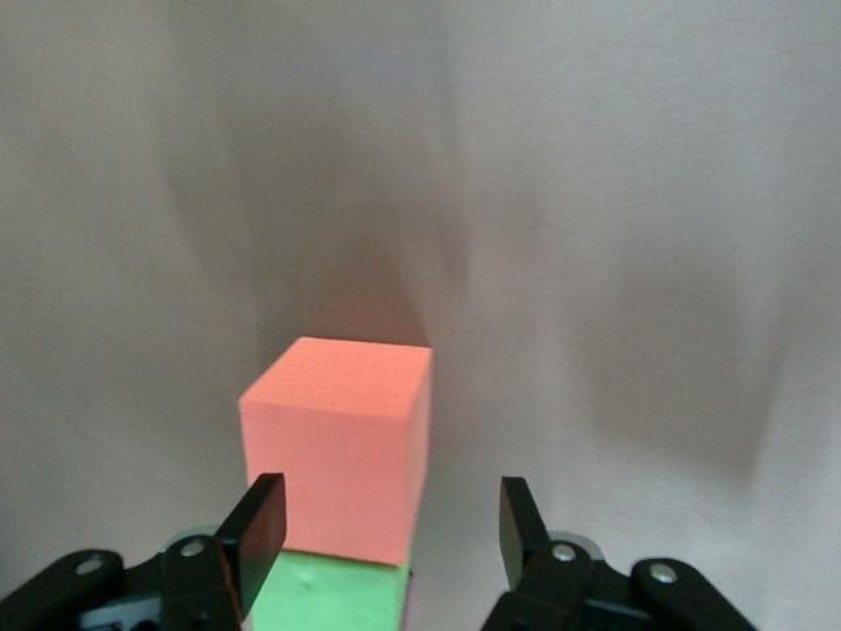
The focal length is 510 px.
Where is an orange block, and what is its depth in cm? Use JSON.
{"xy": [334, 417], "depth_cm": 16.5}
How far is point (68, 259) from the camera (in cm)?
24.1
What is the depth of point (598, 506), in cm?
22.7
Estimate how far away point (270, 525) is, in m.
0.144
